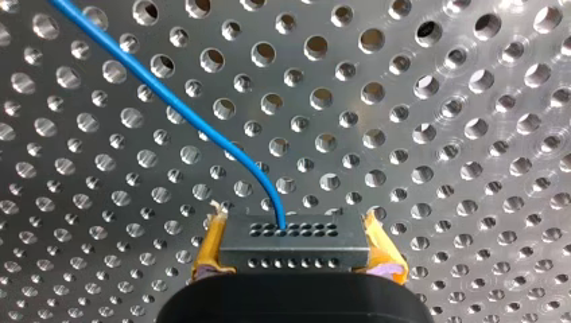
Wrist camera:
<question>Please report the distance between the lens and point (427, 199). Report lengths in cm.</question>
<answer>18.6 cm</answer>
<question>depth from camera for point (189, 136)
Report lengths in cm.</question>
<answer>17.6 cm</answer>
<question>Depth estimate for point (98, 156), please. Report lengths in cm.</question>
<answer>18.5 cm</answer>
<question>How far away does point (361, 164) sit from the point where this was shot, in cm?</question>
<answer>17.8 cm</answer>
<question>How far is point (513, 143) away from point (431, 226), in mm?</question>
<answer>52 mm</answer>
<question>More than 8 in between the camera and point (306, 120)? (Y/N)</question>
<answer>N</answer>
